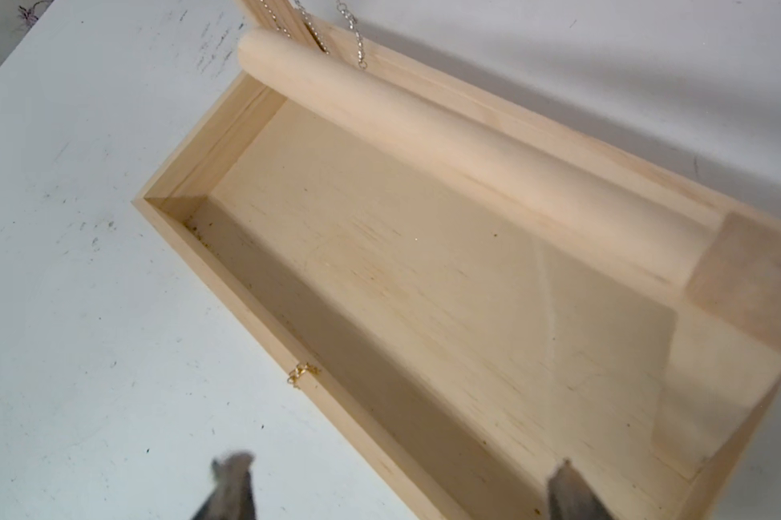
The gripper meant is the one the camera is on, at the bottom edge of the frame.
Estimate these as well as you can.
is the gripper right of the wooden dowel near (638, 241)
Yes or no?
No.
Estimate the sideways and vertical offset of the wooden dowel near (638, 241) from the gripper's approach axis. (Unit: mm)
The gripper should go 41 millimetres right and 40 millimetres up.
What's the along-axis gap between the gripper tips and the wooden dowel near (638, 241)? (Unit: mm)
The wooden dowel near (638, 241): 15 millimetres.
